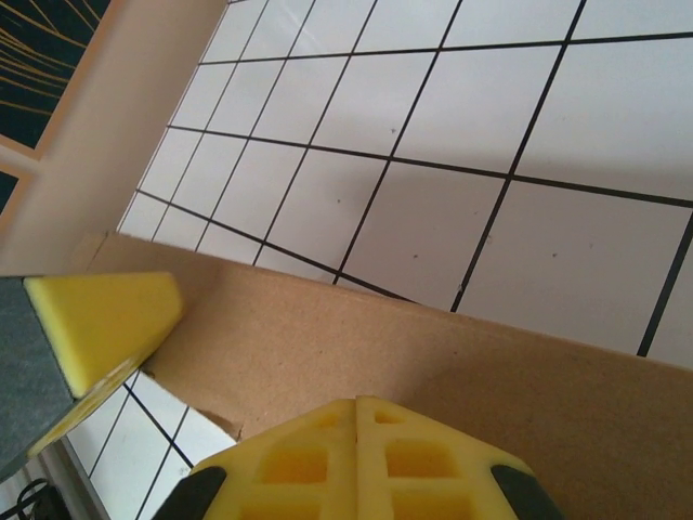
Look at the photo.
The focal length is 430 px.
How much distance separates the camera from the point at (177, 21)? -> I'd say 628 mm.
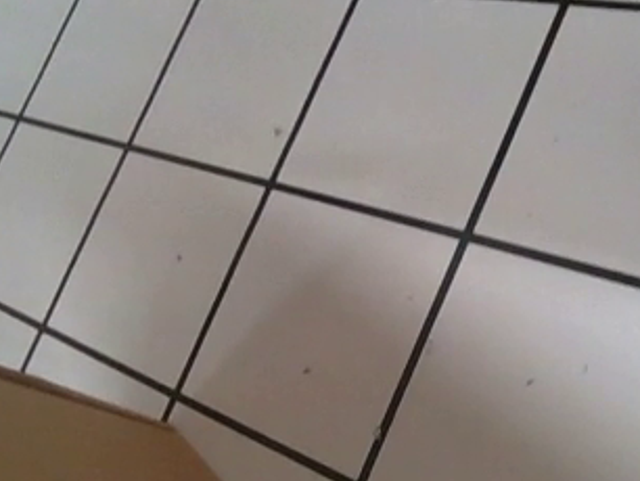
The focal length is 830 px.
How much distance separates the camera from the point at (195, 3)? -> I'd say 443 mm.
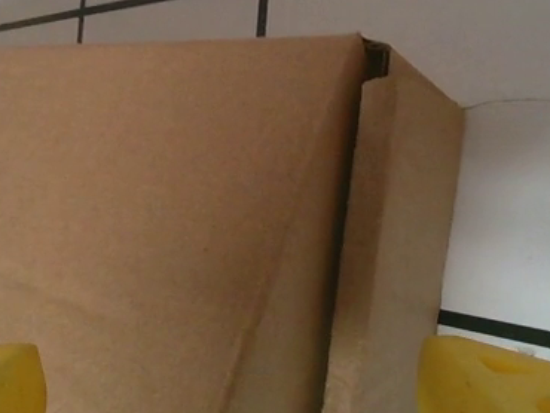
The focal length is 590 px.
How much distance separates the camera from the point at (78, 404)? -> I'd say 120 mm.
